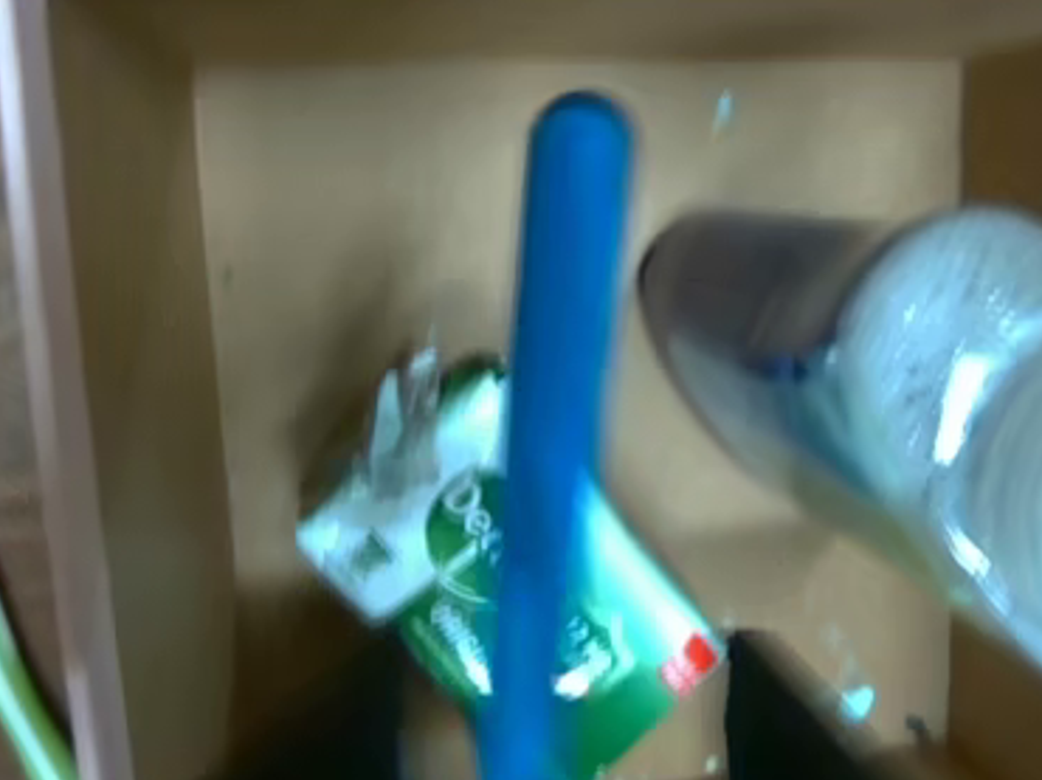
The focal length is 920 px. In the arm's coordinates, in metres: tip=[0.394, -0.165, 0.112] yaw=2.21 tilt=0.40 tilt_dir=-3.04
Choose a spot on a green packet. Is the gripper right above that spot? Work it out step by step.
Green packet: pixel (401, 533)
Where the gripper would land: (470, 457)
Error right in the image ≈ -0.014 m
Error up in the image ≈ -0.015 m
Image right, in the arm's axes = (cos(yaw), sin(yaw)) = (cos(2.21), sin(2.21)) = (-0.597, 0.803)
Image up, in the arm's axes = (-sin(yaw), cos(yaw)) = (-0.803, -0.597)
Move = error right * image right + error up * image up = -0.014 * (-0.597, 0.803) + (-0.015) * (-0.803, -0.597) = (0.020, -0.002) m
Target = tip + move = (0.394, -0.165) + (0.020, -0.002) = (0.414, -0.167) m
Distance to move = sqrt(0.020^2 + (-0.002)^2) = 0.02010 m
Lined up (within 0.02 m)? 0.02010 >= 0.02, so no
